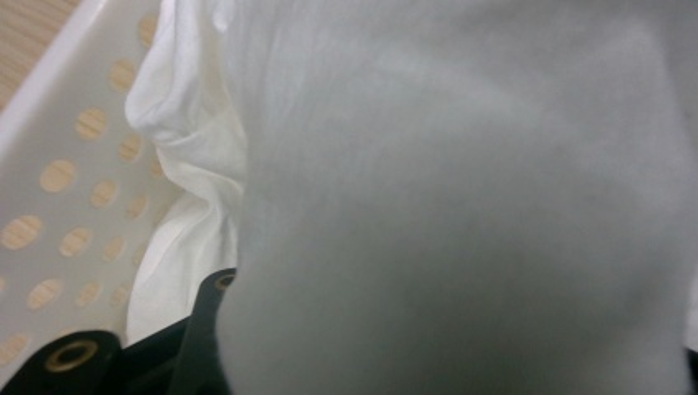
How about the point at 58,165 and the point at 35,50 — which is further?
the point at 35,50

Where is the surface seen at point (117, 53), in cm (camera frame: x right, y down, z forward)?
(-6.2, -3.8, 9.5)

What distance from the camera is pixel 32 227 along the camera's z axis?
8.9cm

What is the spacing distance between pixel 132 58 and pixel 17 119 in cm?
3.3

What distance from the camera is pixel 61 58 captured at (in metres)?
0.083

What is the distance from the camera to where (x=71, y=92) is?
87 mm

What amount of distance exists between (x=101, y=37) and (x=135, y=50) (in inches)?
0.44

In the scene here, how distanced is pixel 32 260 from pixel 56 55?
5.3 cm

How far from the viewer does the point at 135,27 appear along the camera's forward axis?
0.097 m

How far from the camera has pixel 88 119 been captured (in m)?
0.094

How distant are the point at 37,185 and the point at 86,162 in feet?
0.045

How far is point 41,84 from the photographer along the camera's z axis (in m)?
0.081

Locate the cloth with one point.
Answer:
[461, 214]

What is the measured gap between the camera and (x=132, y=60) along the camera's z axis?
0.100m

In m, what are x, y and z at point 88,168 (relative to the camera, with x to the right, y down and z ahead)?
(-0.073, -0.008, 0.100)

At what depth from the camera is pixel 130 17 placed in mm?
94
